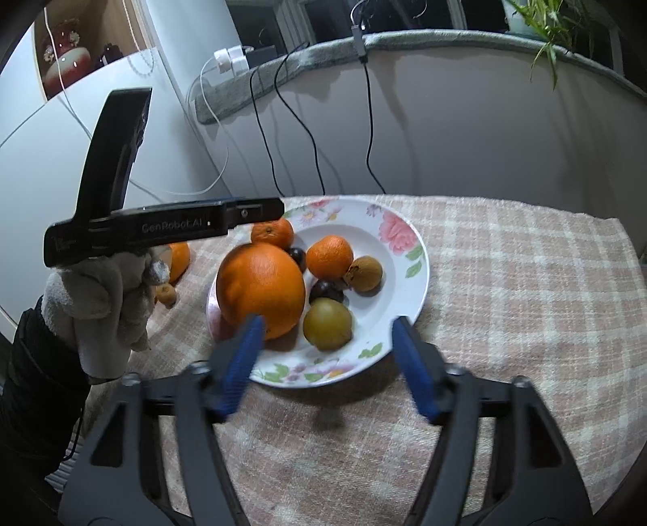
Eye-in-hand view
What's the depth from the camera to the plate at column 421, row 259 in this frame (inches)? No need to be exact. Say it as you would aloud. seven inches
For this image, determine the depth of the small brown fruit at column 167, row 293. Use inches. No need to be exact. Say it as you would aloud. ten inches
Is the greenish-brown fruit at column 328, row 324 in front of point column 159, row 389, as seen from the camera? no
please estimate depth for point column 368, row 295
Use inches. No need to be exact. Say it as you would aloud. seven inches
